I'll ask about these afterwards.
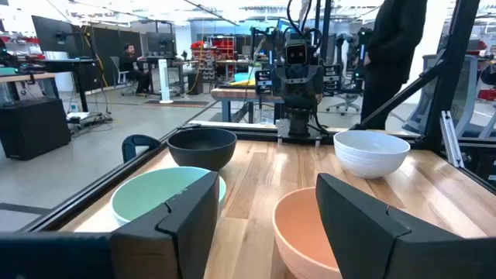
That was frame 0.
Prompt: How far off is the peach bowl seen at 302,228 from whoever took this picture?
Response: 33 centimetres or so.

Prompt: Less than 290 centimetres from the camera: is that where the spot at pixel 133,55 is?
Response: no

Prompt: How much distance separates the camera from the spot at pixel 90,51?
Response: It's roughly 391 centimetres from the lens.

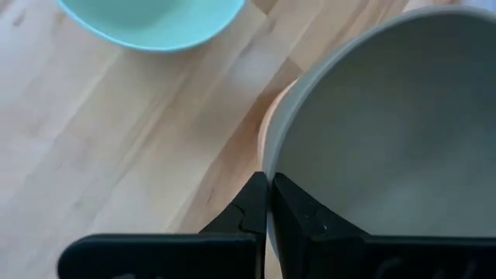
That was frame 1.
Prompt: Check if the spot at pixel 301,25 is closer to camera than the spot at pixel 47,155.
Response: no

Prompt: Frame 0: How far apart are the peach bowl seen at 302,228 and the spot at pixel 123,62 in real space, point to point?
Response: 550 centimetres

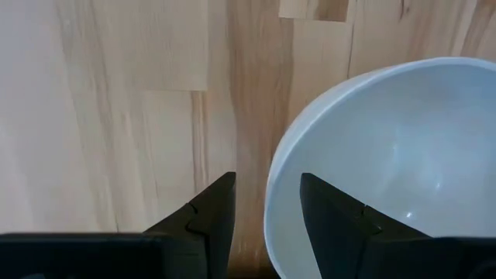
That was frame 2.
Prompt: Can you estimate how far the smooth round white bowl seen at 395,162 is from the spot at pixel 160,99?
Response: approx 17 centimetres

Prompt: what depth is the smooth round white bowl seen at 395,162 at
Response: The depth is 18 centimetres.

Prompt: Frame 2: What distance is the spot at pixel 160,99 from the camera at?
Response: I'd estimate 17 centimetres.

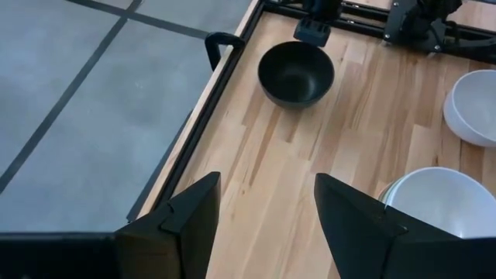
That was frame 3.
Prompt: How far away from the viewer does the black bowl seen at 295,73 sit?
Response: Looks like 56 centimetres.

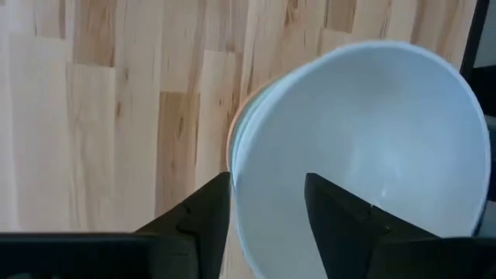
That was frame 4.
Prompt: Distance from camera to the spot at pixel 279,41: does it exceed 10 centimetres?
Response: yes

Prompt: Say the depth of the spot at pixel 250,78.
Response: About 29 centimetres.

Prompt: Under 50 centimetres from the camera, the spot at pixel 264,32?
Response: yes

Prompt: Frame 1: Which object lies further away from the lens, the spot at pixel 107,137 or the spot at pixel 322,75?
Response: It's the spot at pixel 107,137.

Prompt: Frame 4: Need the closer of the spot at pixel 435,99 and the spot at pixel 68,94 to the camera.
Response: The closer one is the spot at pixel 435,99.

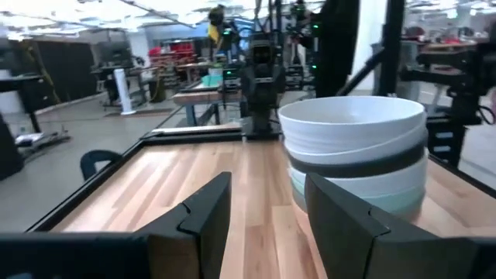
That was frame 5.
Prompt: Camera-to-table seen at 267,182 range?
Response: The camera is 51 centimetres from the table seen at 267,182.

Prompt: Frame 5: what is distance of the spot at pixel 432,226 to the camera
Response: It's about 35 centimetres away.

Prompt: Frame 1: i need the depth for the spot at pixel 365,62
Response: Close to 12 centimetres.

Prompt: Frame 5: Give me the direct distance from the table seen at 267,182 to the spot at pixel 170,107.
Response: It's about 513 centimetres.

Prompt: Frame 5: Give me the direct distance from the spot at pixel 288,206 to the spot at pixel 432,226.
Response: About 21 centimetres.

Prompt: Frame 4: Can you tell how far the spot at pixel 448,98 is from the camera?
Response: Around 15 centimetres.

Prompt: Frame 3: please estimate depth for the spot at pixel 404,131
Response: 52 centimetres from the camera.

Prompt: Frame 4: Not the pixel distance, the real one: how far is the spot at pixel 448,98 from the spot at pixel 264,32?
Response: Around 20 centimetres, point to point.

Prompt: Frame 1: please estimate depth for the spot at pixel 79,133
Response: The depth is 24 centimetres.

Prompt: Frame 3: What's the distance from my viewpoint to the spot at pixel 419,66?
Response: Somewhere near 57 centimetres.

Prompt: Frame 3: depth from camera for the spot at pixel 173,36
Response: Around 181 centimetres.

